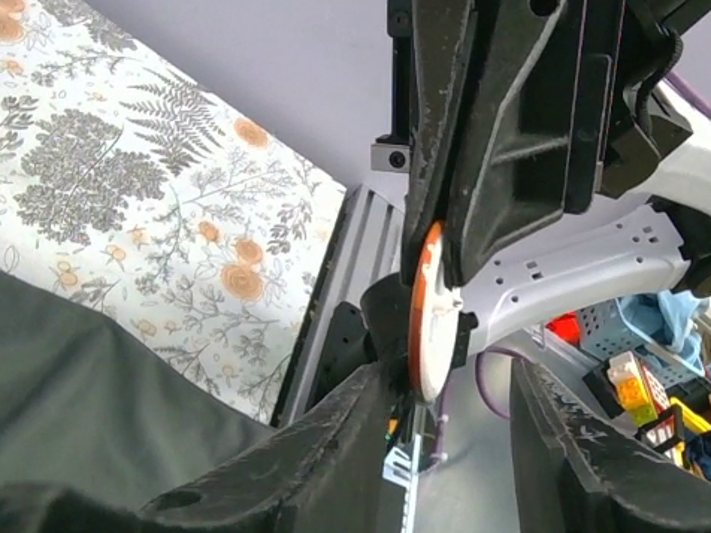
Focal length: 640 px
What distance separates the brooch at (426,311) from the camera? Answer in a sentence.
The brooch at (426,311) is at a depth of 14.2 cm.
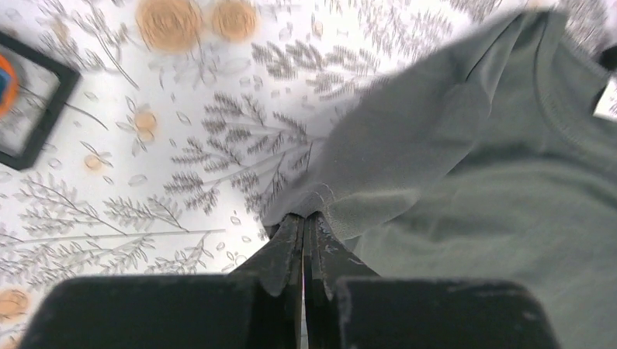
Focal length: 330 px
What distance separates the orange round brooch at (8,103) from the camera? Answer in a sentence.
The orange round brooch at (8,103) is at a depth of 19.0 cm.
